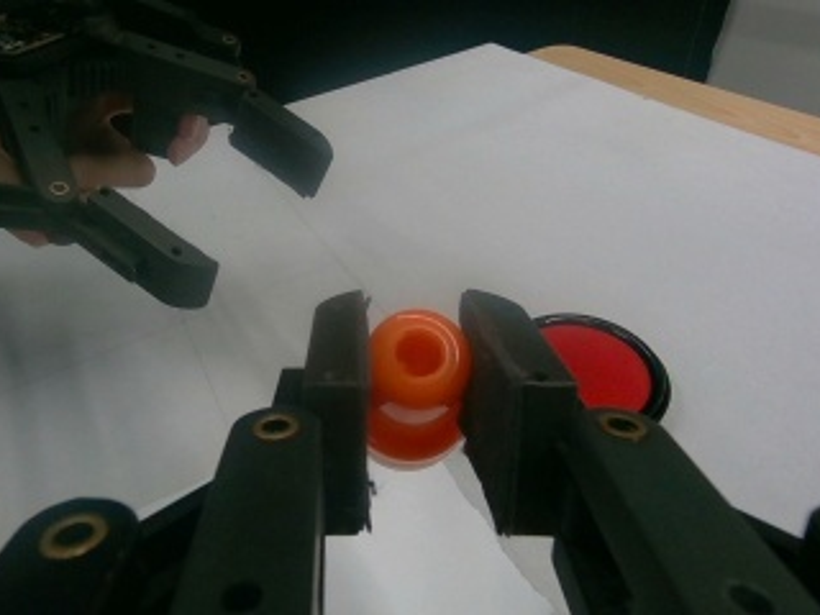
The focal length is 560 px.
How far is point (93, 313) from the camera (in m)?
0.311
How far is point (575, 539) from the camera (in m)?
0.071
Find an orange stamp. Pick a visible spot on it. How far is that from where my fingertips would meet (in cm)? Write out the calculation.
Where the fingertips would meet: at (409, 339), depth ≈ 11.2 cm
Orange stamp: at (416, 377), depth ≈ 9.2 cm
Ahead = object depth − fingertip depth = 9.2 − 11.2 = -2.0 cm
Right of the fingertips ≈ 0.0 cm
Down from the fingertips ≈ 0.5 cm
Straight-line distance = √(ahead² + right² + down²) = √((-2.0)² + 0.0² + 0.5²) = 2.1 cm
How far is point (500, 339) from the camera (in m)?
0.086
